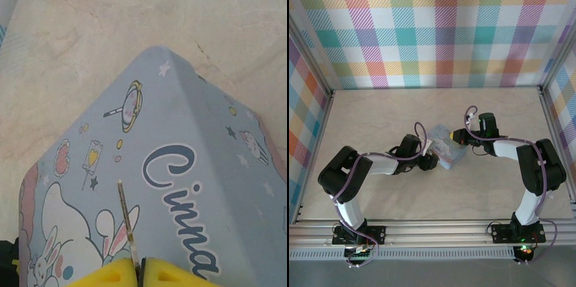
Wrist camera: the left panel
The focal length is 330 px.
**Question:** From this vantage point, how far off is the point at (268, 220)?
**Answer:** It's roughly 10.5 centimeters from the lens.

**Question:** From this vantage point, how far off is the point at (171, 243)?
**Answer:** It's roughly 9.9 centimeters from the lens.

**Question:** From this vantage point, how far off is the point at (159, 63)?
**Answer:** It's roughly 13.2 centimeters from the lens.

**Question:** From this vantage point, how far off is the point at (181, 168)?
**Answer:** It's roughly 10.5 centimeters from the lens.

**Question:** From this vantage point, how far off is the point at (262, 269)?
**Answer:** It's roughly 8.5 centimeters from the lens.

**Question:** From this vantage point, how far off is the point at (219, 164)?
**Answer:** It's roughly 10.3 centimeters from the lens.

